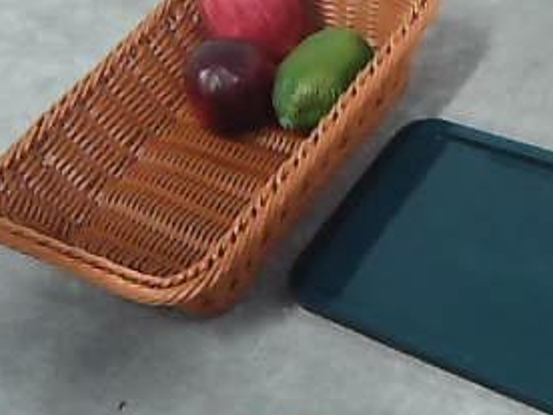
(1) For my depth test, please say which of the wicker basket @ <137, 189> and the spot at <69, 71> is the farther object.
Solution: spot at <69, 71>
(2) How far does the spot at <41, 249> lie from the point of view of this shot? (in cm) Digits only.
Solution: 53.4
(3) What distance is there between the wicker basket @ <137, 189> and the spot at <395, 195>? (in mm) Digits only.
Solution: 177
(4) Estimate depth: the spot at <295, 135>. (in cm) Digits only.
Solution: 60.5
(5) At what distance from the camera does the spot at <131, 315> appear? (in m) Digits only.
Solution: 0.563
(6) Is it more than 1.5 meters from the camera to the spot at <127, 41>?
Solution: no
